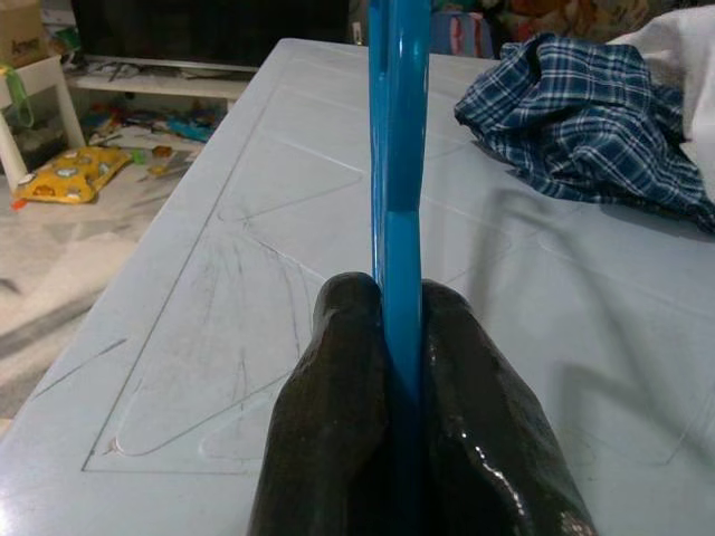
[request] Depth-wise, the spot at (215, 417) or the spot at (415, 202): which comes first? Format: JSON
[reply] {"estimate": "spot at (415, 202)"}
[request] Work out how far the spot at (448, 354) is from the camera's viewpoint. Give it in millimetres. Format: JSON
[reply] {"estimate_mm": 68}
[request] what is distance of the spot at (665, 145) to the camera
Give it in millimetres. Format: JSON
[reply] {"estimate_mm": 284}
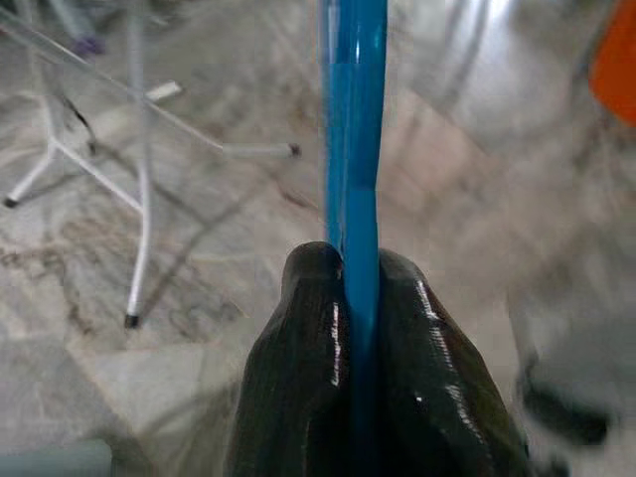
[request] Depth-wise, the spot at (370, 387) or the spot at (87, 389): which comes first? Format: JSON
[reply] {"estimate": "spot at (370, 387)"}
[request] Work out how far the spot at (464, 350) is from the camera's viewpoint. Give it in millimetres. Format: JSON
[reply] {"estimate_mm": 61}
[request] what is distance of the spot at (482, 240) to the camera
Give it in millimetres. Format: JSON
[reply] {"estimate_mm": 932}
